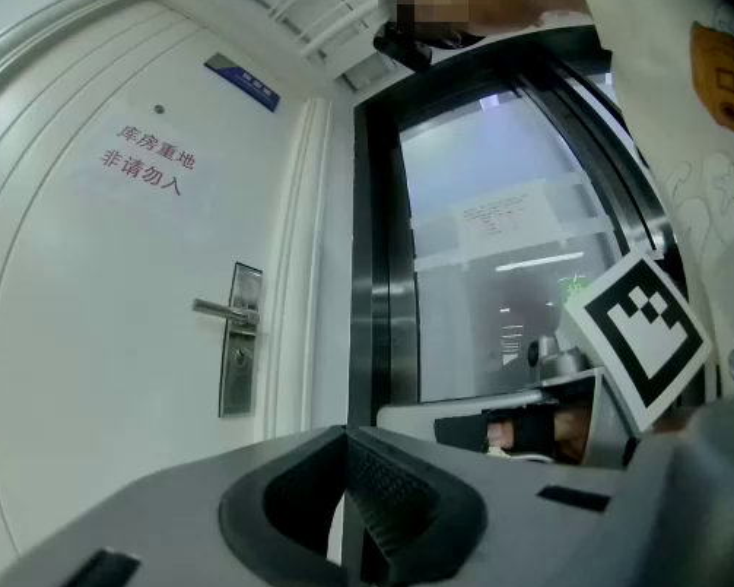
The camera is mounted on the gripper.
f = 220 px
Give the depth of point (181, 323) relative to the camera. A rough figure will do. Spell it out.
Thirty-two centimetres
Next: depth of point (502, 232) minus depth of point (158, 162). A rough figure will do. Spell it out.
Thirty-four centimetres
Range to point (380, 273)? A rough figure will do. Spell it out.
Seventy-seven centimetres
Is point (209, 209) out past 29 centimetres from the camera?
Yep
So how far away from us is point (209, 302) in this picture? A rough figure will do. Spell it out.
Thirty-two centimetres
